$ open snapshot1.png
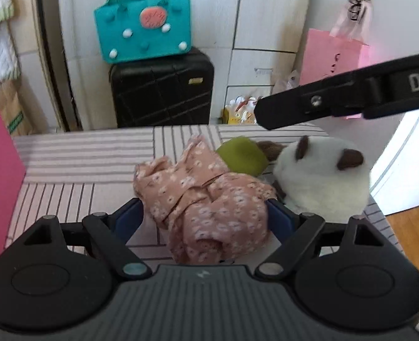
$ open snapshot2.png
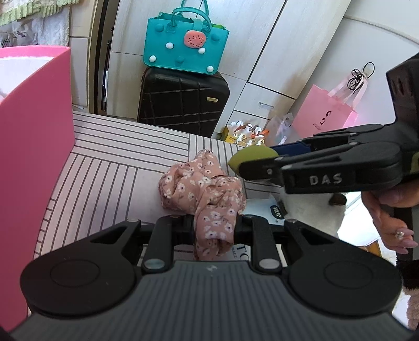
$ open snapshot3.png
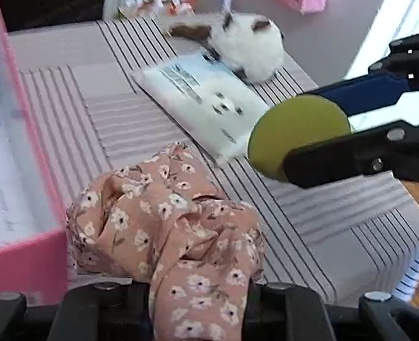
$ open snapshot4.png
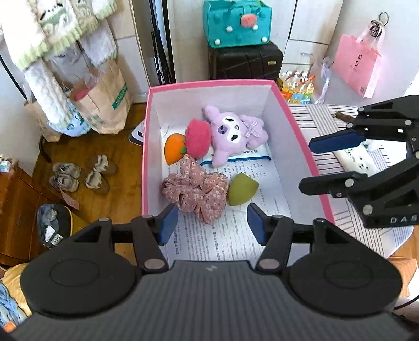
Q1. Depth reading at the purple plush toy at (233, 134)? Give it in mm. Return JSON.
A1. {"value_mm": 308}

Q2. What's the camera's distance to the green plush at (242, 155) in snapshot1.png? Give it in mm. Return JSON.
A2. {"value_mm": 180}

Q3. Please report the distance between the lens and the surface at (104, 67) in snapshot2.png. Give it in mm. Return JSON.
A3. {"value_mm": 967}

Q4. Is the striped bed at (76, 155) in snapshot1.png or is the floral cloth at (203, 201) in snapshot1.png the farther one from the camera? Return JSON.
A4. {"value": "striped bed"}

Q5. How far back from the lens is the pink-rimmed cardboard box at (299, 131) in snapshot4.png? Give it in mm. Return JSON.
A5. {"value_mm": 244}

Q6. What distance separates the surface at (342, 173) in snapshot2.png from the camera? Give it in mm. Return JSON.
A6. {"value_mm": 94}

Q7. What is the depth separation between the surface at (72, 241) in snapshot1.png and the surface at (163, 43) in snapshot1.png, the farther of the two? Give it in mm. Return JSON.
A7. {"value_mm": 561}

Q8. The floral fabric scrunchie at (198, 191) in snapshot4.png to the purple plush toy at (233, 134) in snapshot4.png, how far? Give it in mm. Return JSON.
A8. {"value_mm": 110}

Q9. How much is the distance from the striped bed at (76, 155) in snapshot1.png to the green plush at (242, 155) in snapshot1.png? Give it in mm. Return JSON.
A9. {"value_mm": 161}

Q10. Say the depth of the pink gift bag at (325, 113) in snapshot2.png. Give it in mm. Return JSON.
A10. {"value_mm": 745}

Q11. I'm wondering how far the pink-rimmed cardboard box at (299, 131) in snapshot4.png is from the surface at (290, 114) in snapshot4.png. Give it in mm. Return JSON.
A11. {"value_mm": 31}

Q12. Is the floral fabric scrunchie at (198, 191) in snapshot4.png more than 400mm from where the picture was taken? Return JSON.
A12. {"value": false}

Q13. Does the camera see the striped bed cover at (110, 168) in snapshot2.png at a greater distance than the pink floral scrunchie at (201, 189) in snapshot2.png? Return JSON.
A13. {"value": true}

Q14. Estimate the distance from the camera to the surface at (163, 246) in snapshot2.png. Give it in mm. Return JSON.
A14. {"value_mm": 74}

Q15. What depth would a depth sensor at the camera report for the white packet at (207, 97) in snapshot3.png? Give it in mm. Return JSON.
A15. {"value_mm": 444}

